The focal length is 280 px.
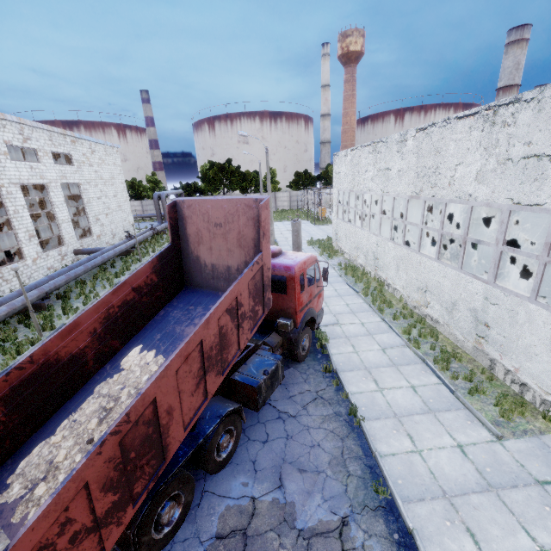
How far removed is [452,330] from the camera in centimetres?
1052

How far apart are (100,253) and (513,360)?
2654 cm

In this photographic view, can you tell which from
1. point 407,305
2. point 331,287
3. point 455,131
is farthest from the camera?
point 331,287

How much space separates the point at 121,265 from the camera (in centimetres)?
2178

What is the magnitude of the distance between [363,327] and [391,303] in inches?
96.0

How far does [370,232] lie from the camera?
17.2 metres

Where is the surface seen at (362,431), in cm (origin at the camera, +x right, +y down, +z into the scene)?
(224, 400, 705)

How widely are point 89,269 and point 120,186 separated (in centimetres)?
1964

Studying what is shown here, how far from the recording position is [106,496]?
364 centimetres

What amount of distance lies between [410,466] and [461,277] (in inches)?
262

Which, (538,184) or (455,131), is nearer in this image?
(538,184)

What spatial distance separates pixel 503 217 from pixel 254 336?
8.20m

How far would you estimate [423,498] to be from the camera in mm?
5555

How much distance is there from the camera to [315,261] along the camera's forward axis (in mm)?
9500

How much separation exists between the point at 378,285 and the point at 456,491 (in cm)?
1127

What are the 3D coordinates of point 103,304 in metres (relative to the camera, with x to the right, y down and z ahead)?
(-3.93, 0.66, 6.30)

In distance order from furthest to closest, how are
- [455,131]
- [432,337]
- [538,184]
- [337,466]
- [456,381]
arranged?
[432,337] > [455,131] > [456,381] > [538,184] > [337,466]

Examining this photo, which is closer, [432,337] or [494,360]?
[494,360]

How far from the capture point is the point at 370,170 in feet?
53.9

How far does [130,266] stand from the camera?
75.4 ft

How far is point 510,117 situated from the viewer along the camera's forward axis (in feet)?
24.8

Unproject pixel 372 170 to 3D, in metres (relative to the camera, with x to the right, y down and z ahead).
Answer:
(5.70, -6.15, 16.20)

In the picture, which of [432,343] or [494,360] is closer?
[494,360]
